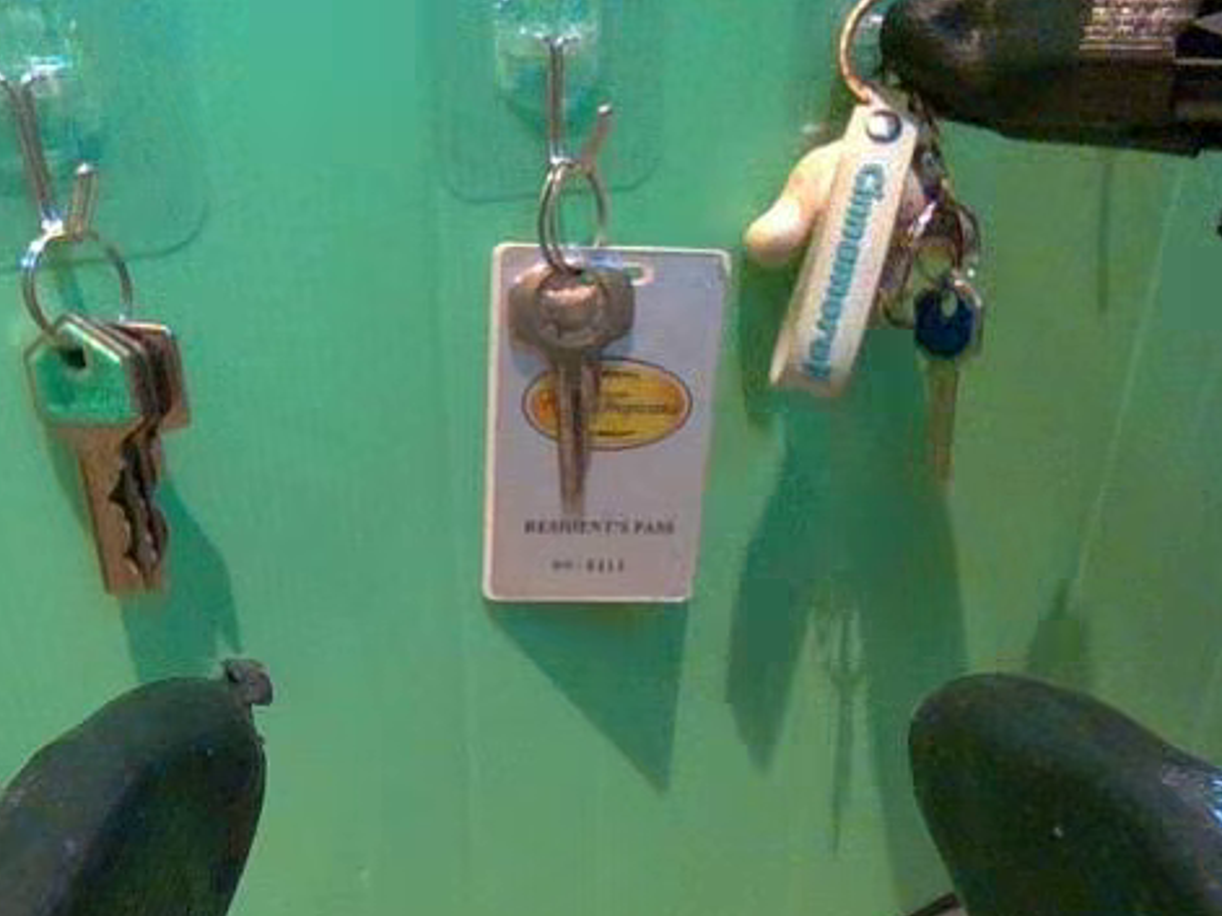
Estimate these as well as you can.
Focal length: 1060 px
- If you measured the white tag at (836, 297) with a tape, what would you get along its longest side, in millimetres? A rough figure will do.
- 59 millimetres end to end.
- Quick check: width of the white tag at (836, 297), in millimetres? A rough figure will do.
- I'd say 16 millimetres.
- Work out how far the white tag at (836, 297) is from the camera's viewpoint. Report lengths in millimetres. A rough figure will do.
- Somewhere near 229 millimetres.
